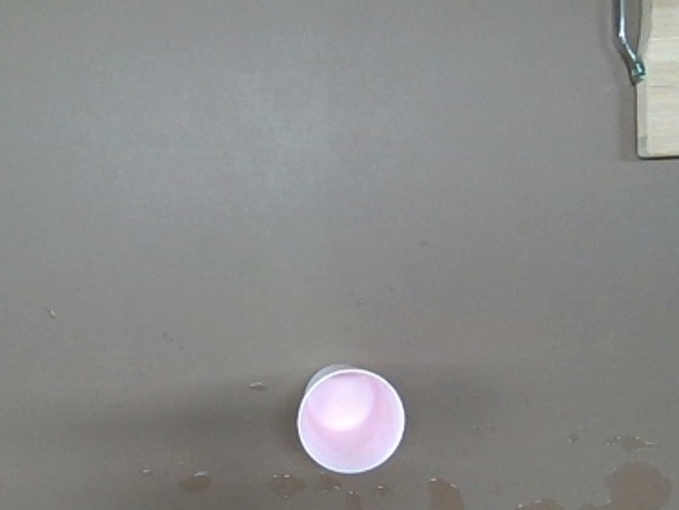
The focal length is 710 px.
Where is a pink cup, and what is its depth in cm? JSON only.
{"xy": [350, 416], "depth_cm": 58.1}
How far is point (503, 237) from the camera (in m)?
0.577
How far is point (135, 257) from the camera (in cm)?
57.2
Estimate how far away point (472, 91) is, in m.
0.565
